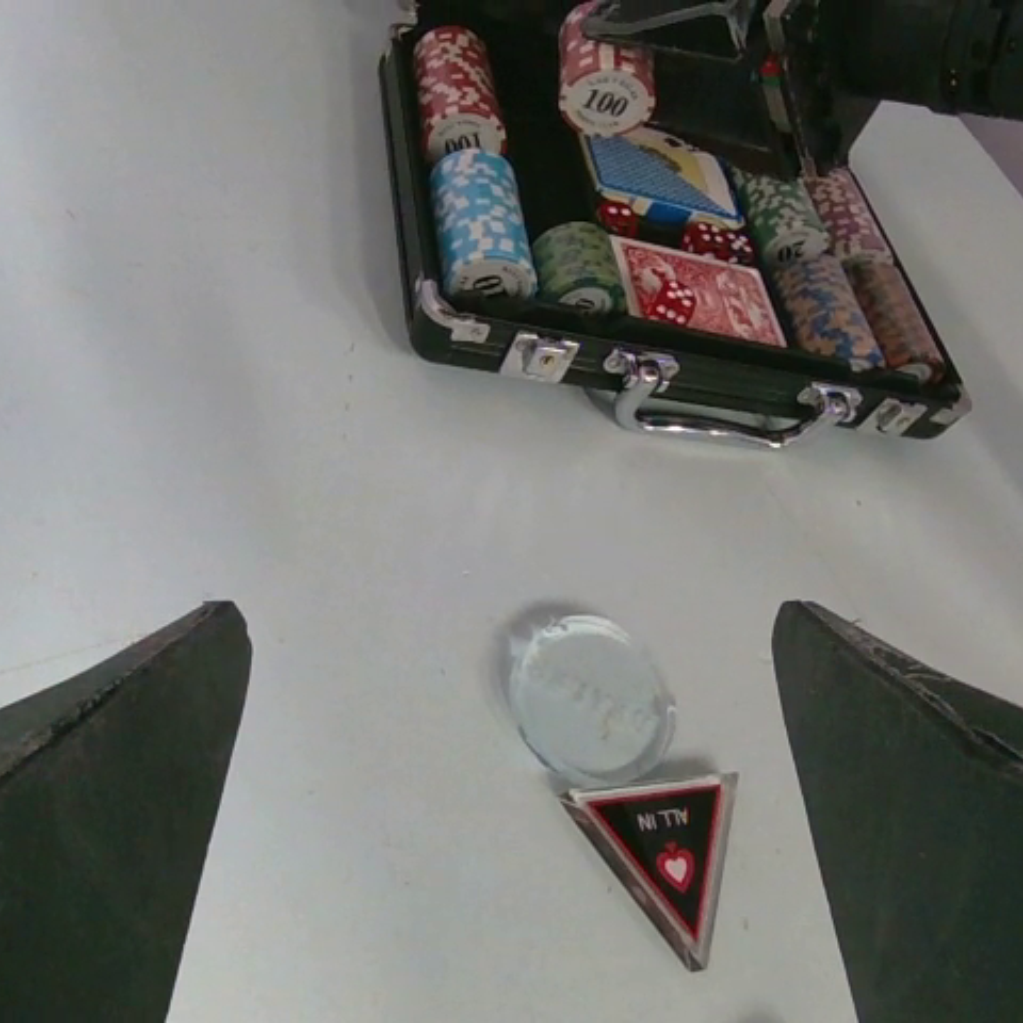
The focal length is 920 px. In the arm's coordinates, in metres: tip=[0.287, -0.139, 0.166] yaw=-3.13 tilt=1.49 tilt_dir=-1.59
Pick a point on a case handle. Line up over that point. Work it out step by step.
Case handle: at (646, 367)
Going straight down, the gripper lands at: (309, 859)
Gap right in the picture ~ 0.110 m
Gap up in the picture ~ 0.201 m
Picture right, in the arm's axes = (cos(yaw), sin(yaw)) = (cos(-3.13), sin(-3.13)) = (-1.000, -0.012)
Picture up, in the arm's axes = (-sin(yaw), cos(yaw)) = (0.012, -1.000)
Move = gap right * picture right + gap up * picture up = 0.110 * (-1.000, -0.012) + 0.201 * (0.012, -1.000) = (-0.108, -0.202) m
New position = tip + move = (0.287, -0.139) + (-0.108, -0.202) = (0.179, -0.341) m
Length of the move = sqrt((-0.108)**2 + (-0.202)**2) = 0.229 m
Already lined up (within 0.02 m)? 0.229 >= 0.02, so no
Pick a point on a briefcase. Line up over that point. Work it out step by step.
Briefcase: at (627, 186)
Going straight down, the gripper lands at: (309, 859)
Gap right in the picture ~ 0.116 m
Gap up in the picture ~ 0.337 m
Picture right, in the arm's axes = (cos(yaw), sin(yaw)) = (cos(-3.13), sin(-3.13)) = (-1.000, -0.012)
Picture up, in the arm's axes = (-sin(yaw), cos(yaw)) = (0.012, -1.000)
Move = gap right * picture right + gap up * picture up = 0.116 * (-1.000, -0.012) + 0.337 * (0.012, -1.000) = (-0.112, -0.338) m
New position = tip + move = (0.287, -0.139) + (-0.112, -0.338) = (0.175, -0.477) m
Length of the move = sqrt((-0.112)**2 + (-0.338)**2) = 0.356 m
Already lined up (within 0.02 m)? 0.356 >= 0.02, so no
